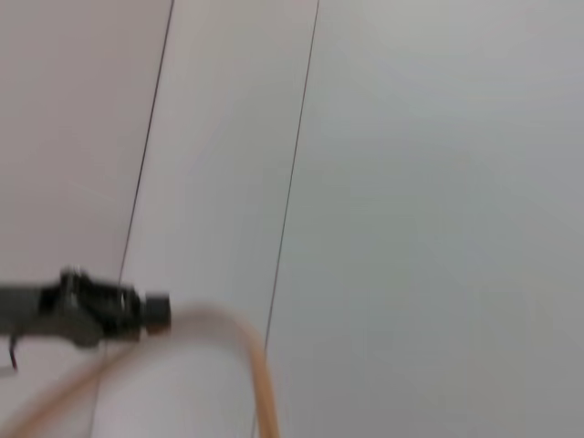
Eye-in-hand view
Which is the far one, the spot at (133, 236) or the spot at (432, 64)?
The spot at (133, 236)
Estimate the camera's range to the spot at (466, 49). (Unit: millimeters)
530 millimeters
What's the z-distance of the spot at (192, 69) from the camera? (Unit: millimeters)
869 millimeters
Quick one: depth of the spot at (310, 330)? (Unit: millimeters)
606 millimeters
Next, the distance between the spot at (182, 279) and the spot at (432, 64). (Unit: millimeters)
454 millimeters
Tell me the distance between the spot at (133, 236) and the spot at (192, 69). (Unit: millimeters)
288 millimeters
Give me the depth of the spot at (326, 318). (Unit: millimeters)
594 millimeters
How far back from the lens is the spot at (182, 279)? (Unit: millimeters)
796 millimeters
